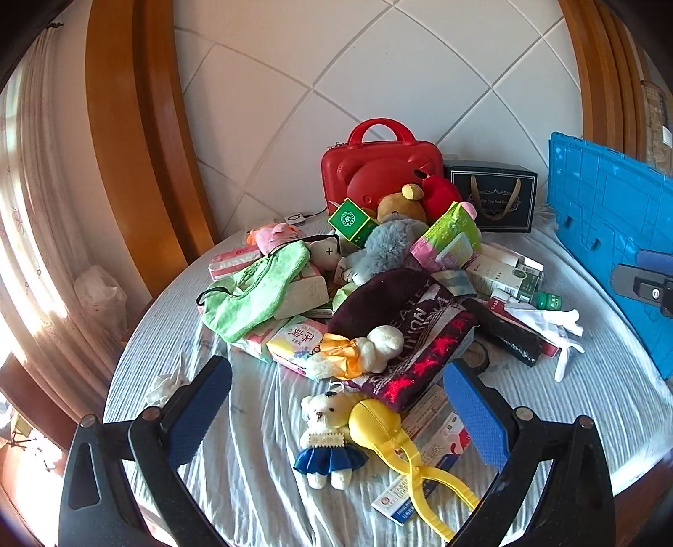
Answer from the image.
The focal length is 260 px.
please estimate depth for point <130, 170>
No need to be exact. Point <130, 170> sits about 25 inches away.
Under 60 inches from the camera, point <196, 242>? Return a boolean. true
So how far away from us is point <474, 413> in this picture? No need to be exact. Close to 3 inches.
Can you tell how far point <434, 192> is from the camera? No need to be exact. It's about 19 inches away.
